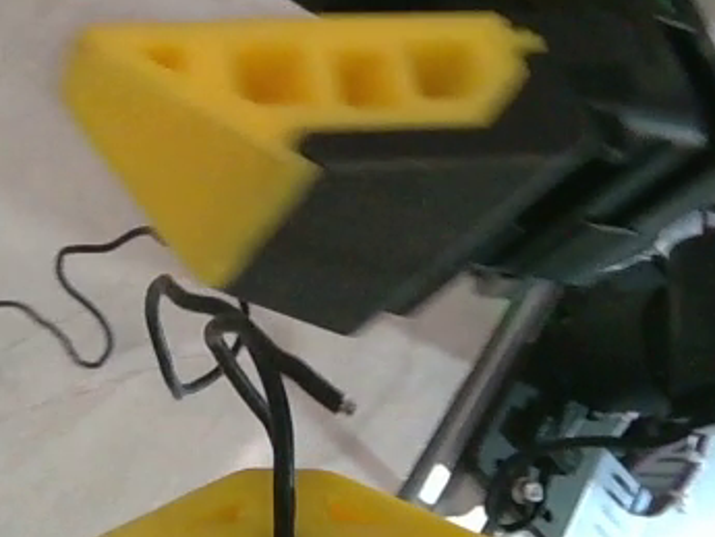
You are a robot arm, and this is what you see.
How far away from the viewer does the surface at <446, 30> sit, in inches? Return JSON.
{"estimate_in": 4.4}
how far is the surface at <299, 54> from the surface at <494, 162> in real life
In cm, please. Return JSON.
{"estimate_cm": 3.0}
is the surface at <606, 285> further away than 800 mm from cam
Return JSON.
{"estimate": false}
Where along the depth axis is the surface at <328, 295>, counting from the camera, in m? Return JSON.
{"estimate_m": 0.132}
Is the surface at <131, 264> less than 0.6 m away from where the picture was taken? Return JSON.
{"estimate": true}
